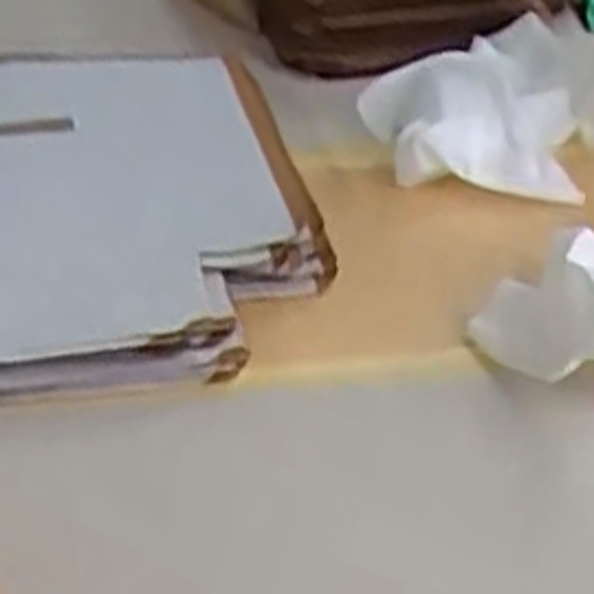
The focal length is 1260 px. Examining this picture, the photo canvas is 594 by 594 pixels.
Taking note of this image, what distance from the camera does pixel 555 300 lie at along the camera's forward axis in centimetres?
50.2

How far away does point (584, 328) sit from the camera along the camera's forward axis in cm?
47.3

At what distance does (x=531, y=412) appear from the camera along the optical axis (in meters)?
0.518

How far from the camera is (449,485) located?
484 mm

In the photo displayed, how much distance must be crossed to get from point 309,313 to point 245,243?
0.043 metres

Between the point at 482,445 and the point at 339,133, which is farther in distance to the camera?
the point at 339,133

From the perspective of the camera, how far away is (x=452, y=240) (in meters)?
0.590

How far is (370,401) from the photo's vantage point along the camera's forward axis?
0.498 m

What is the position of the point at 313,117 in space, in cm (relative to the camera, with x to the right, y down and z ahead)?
(0.9, -9.6, 68.2)

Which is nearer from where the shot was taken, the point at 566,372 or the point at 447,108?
the point at 566,372

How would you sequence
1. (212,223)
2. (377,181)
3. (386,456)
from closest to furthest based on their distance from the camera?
1. (386,456)
2. (212,223)
3. (377,181)

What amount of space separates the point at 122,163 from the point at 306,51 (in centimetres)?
16.4

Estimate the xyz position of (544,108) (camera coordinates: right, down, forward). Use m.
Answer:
(0.129, -0.098, 0.660)

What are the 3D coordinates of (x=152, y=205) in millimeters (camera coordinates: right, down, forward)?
(-64, -41, 561)

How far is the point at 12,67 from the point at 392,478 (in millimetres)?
306

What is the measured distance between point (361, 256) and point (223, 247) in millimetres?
71

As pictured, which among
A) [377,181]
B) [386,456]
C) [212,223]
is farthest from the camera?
[377,181]

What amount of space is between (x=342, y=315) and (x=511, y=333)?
83 millimetres

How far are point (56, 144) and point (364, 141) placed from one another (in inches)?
6.26

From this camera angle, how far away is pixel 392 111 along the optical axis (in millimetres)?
648

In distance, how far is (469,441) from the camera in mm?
498

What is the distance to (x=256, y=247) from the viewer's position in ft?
1.776
